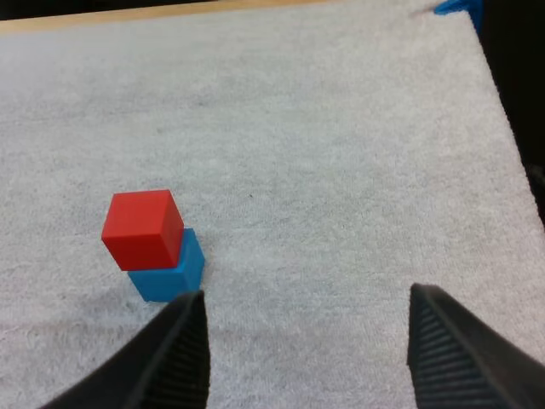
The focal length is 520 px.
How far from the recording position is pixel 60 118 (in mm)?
544

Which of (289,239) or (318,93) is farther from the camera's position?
(318,93)

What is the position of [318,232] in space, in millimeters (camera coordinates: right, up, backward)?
(31, -15, -401)

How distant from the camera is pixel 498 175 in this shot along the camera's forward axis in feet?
1.374

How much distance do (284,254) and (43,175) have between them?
0.250 m

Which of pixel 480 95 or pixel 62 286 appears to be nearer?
pixel 62 286

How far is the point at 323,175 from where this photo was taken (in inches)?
17.42

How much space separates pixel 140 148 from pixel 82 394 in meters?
0.438

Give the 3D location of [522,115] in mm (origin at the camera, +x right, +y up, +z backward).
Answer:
(504, 201, -1081)

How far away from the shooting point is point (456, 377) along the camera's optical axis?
95 mm

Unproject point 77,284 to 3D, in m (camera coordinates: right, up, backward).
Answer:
(-0.152, -0.054, -0.395)

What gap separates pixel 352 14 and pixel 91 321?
45.0 centimetres

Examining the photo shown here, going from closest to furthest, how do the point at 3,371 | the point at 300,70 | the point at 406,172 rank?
1. the point at 3,371
2. the point at 406,172
3. the point at 300,70

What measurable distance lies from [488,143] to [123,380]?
0.423 m

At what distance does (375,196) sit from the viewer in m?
0.420

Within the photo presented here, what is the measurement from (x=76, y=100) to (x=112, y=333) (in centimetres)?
30.3

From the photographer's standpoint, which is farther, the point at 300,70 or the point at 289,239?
the point at 300,70

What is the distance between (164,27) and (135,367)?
625 mm

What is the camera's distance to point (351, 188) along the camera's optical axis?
1.406ft

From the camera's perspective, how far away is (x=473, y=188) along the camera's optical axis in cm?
41.2

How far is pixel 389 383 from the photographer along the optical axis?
1.035 ft

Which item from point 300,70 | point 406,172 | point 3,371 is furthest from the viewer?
point 300,70

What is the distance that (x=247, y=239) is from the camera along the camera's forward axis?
0.405m
